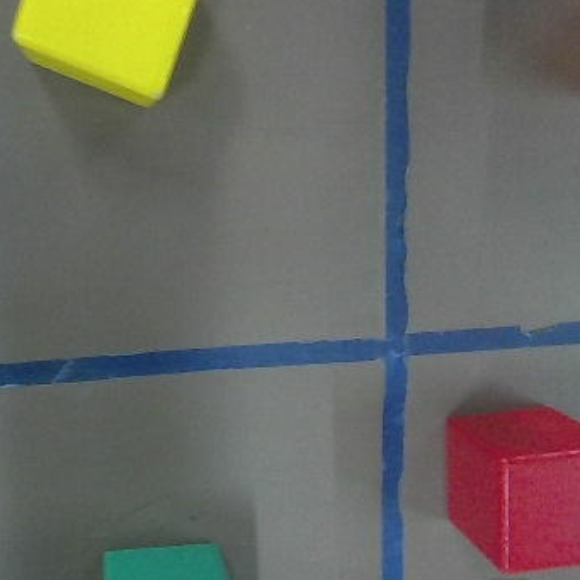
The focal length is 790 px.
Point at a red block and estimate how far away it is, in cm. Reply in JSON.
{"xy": [534, 478], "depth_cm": 29.6}
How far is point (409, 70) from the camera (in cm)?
30.6
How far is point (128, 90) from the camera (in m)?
0.257
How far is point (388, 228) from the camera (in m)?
0.319
